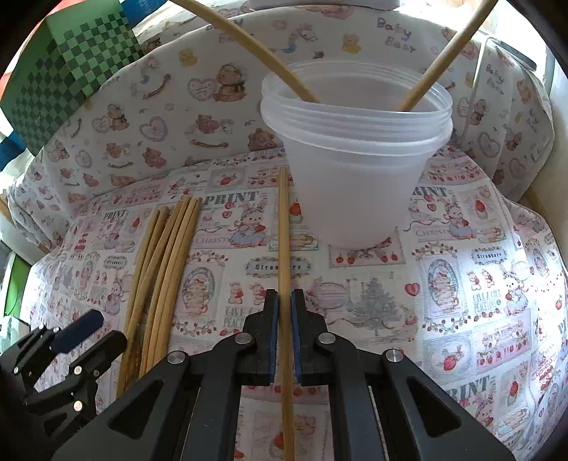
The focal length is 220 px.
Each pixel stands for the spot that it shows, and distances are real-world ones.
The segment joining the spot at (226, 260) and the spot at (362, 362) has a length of 12.1 cm.
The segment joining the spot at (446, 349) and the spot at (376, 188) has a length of 11.3 cm.
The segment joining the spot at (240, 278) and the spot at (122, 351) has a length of 11.4 cm.
